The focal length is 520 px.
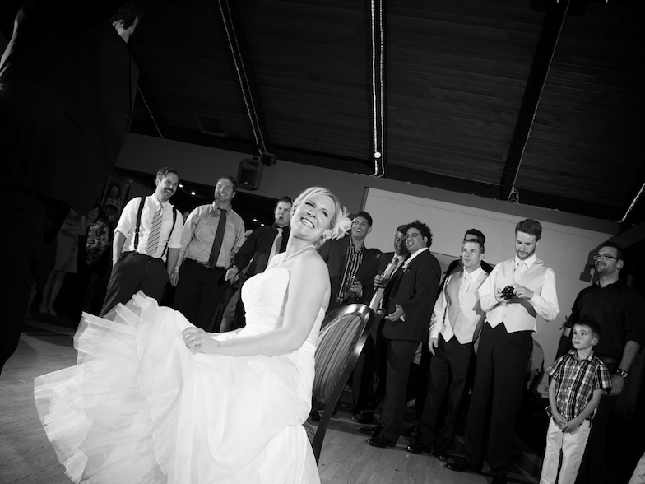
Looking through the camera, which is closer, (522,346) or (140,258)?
(522,346)

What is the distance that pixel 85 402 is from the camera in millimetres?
1503

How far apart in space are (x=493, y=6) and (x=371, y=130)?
2.41 m

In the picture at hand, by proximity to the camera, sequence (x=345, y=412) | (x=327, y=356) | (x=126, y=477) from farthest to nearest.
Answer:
(x=345, y=412), (x=327, y=356), (x=126, y=477)

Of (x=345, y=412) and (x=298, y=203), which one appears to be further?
(x=345, y=412)

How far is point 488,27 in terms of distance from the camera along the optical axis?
233 inches

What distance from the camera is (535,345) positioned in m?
6.95

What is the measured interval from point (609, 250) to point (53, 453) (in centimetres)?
381

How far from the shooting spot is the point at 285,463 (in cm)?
160

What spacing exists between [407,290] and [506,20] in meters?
3.52

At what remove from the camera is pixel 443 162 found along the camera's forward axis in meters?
7.80

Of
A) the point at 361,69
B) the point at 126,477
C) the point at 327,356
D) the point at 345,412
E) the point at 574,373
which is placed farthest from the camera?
the point at 361,69

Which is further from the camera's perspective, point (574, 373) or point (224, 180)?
point (224, 180)

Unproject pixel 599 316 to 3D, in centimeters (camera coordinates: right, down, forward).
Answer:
(201, 54, 376)

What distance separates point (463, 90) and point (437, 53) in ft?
2.08

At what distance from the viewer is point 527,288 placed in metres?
3.72

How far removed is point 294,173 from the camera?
27.6 ft

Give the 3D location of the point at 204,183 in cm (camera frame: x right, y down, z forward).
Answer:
(-197, -97, 869)

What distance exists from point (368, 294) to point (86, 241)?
4704mm

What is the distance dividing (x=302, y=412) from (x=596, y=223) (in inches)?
284

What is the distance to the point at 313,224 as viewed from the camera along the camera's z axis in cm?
203

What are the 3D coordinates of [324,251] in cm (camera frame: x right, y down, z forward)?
(2, 9, 497)

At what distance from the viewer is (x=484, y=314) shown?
418 centimetres
